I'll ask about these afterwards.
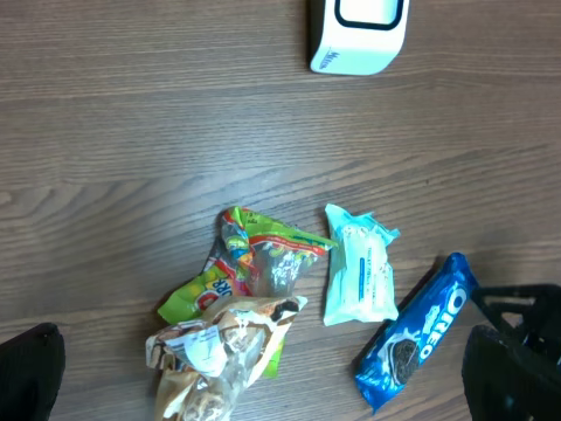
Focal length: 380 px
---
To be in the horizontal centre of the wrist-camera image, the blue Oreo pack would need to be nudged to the left.
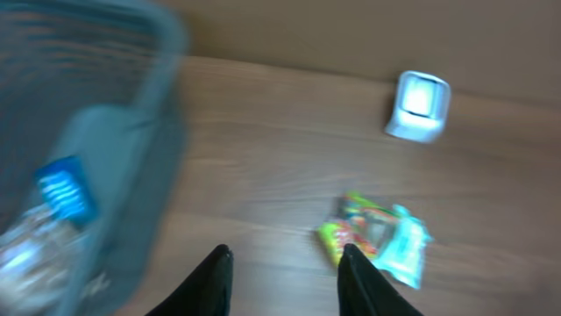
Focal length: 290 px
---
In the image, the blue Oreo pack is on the left.
